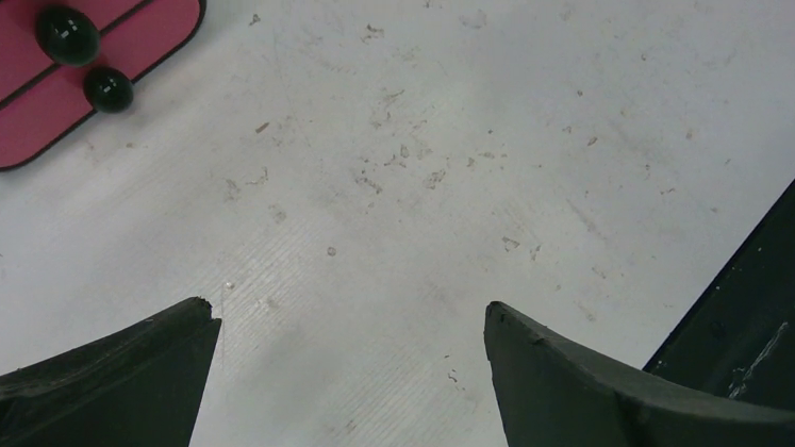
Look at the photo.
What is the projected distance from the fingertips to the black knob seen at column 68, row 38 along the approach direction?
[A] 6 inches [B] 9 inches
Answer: A
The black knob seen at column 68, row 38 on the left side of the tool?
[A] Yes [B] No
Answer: A
